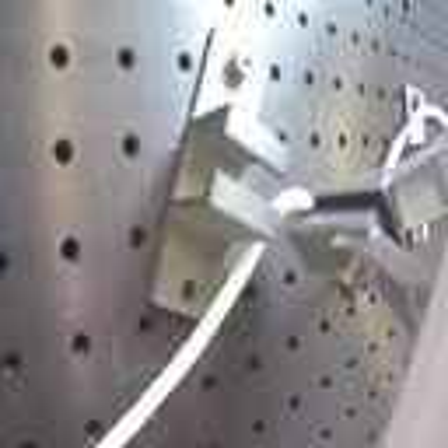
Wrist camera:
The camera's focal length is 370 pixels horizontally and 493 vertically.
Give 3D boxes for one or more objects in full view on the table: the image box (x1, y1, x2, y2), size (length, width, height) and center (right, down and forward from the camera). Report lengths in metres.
1. gray plastic bracket: [150, 28, 290, 318]; [0.091, 0.028, 0.028]; [0.002, -0.018, 0.134] m

